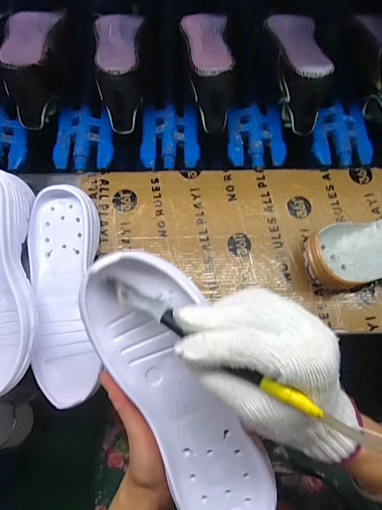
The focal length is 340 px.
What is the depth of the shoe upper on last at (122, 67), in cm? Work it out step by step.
Opposite edges: (118, 14), (118, 134)
Real size ≈ 17.9 cm
Apparent size = 134 - 14 = 120 px
Depth = focal length · real size / apparent size = 340 · 17.9 / 120 = 50.7 cm
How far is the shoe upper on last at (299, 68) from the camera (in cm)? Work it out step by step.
Opposite edges: (282, 14), (306, 136)
Real size ≈ 19.9 cm
Apparent size = √((306 - 282)² + (136 - 14)²) = 124 px
Depth = focal length · real size / apparent size = 340 · 19.9 / 124 = 54.6 cm
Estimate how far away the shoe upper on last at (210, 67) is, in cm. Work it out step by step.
Opposite edges: (202, 13), (222, 132)
Real size ≈ 18.3 cm
Apparent size = √((222 - 202)² + (132 - 13)²) = 121 px
Depth = focal length · real size / apparent size = 340 · 18.3 / 121 = 51.4 cm
